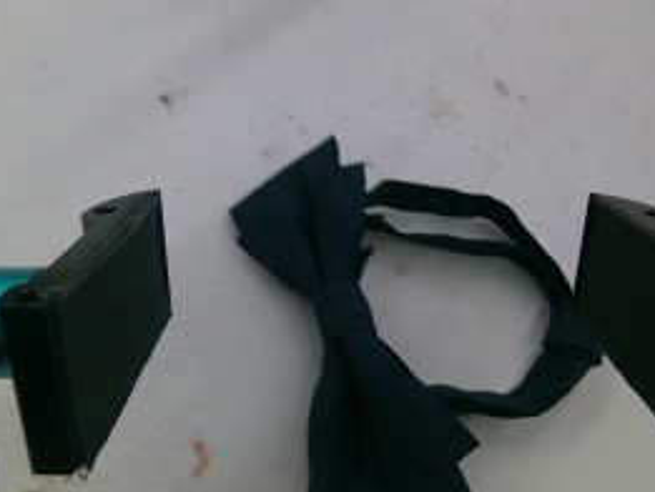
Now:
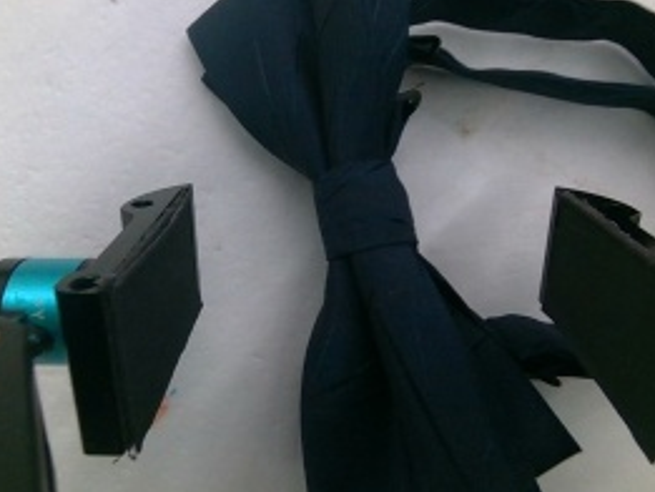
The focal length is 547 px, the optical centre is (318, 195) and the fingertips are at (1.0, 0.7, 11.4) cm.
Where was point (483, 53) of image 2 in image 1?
[409, 225]
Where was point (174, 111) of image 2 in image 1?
[217, 259]
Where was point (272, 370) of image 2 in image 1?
[284, 432]
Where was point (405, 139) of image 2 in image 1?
[366, 272]
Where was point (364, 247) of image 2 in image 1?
[345, 330]
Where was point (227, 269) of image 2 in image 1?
[252, 362]
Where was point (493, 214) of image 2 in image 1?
[422, 323]
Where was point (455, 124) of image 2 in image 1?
[396, 268]
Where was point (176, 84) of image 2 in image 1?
[220, 243]
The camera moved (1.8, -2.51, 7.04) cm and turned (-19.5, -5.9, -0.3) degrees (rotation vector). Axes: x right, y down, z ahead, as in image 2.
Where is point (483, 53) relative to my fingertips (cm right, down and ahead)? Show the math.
In image 1: (409, 225)
Lens distortion: small, but the point shifts too little to triangulate reliably
Depth: about 12.9 cm
Right of the camera = (x - centre x) * depth / focal length = (483 - 318) * 12.9 / 547 = 3.9 cm
Down from the camera = (y - centre y) * depth / focal length = (53 - 195) * 12.9 / 547 = -3.3 cm
Offset = (right, down, depth) - fingertips = (3.9, -3.3, 12.9) - (1.0, 0.7, 11.4) = (2.9, -4.0, 1.5) cm
Between the fingers? no
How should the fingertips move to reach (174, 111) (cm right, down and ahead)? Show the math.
In image 1: (217, 259)
Lens distortion: small
Without the rotation = (217, 259) rotated by (19.5, 5.9, 0.3) degrees = (274, 70)
Parallax in x = 274 - 174 = 100 px
Pixels from centre = 274 - 318 = -44 px
Depth = (focal length * move right - pixels from centre * move ahead) / parallax = (547 * 1.8 - (-44) * 7.04) / 100 = (984.6 - (-309.76)) / 100 = 1294.36 / 100 = 12.9 cm
Right of the camera = (x - centre x) * depth / focal length = (174 - 318) * 12.9 / 547 = -3.4 cm
Down from the camera = (y - centre y) * depth / focal length = (111 - 195) * 12.9 / 547 = -2.0 cm
Offset = (right, down, depth) - fingertips = (-3.4, -2.0, 12.9) - (1.0, 0.7, 11.4) = (-4.4, -2.7, 1.5) cm
Between the fingers? no
